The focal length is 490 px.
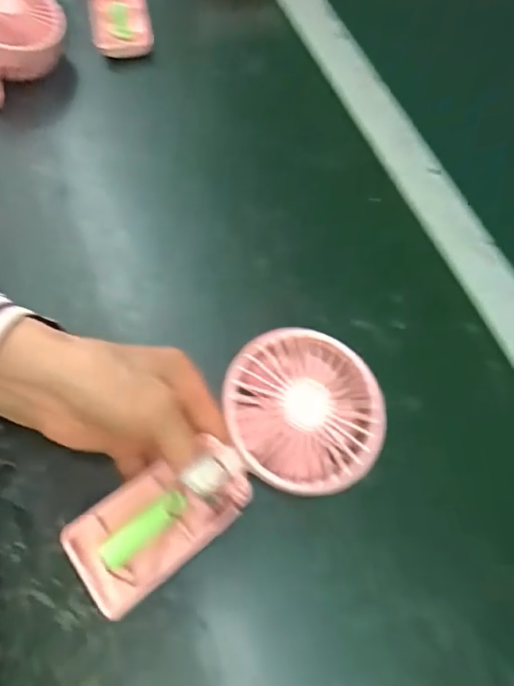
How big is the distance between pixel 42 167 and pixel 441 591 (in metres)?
0.405

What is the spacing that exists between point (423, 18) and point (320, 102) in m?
0.259

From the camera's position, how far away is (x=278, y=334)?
0.951ft

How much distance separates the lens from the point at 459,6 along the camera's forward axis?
534 millimetres

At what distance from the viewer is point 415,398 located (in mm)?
335

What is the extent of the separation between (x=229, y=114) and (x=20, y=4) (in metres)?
0.190

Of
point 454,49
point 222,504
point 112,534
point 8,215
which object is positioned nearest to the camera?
point 112,534

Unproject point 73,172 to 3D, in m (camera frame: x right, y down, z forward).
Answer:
(-0.151, -0.141, 0.378)

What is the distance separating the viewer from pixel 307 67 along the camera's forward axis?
40.7 cm

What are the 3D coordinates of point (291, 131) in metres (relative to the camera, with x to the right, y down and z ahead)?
(0.030, -0.185, 0.411)

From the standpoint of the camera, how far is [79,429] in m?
0.250

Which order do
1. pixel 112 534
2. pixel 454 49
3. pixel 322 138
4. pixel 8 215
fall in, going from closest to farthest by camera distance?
pixel 112 534 < pixel 8 215 < pixel 322 138 < pixel 454 49

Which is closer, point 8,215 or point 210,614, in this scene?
point 210,614

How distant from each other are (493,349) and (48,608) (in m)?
0.320

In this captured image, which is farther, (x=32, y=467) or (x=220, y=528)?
(x=32, y=467)

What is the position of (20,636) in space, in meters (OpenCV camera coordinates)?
(-0.129, 0.157, 0.270)

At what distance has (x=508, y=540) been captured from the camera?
310 millimetres

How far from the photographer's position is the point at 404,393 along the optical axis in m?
0.335

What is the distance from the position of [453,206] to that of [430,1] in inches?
12.48

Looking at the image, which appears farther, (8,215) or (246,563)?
(8,215)

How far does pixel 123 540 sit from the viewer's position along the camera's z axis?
0.250m

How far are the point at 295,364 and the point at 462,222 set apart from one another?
0.669 feet

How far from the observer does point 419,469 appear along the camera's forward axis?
1.047ft
